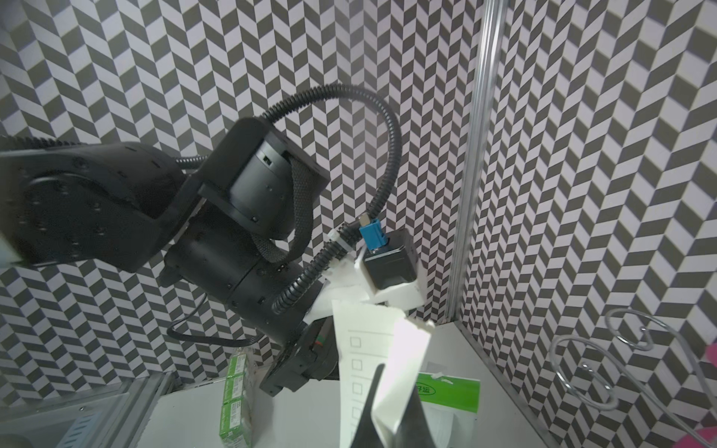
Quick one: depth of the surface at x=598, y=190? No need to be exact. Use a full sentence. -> Judging by eye, the surface at x=598, y=190 is 36 centimeters from the camera.
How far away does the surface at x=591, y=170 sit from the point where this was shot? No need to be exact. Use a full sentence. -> The surface at x=591, y=170 lies at roughly 37 centimeters from the camera.
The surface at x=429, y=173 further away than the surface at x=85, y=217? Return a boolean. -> True
